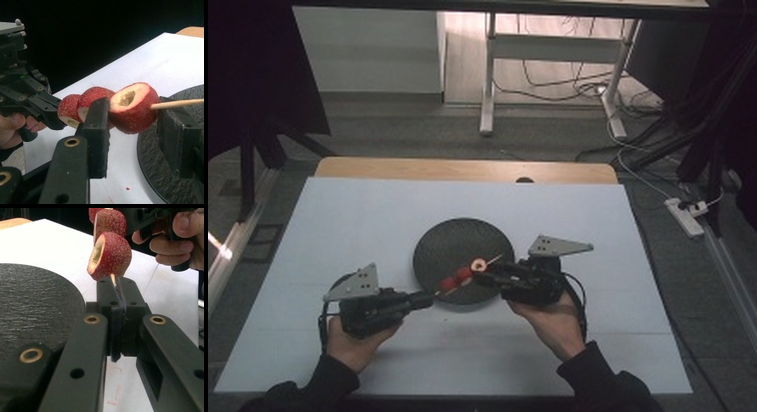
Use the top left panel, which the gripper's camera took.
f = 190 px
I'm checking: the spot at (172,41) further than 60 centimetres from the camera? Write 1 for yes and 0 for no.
0
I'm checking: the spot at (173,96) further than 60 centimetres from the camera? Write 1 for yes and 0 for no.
0
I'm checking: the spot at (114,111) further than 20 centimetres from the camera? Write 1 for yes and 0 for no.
0
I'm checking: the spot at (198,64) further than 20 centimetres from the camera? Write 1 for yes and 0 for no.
1
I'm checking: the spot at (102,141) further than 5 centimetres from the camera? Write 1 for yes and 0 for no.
1
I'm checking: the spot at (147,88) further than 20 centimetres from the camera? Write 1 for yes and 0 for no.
0
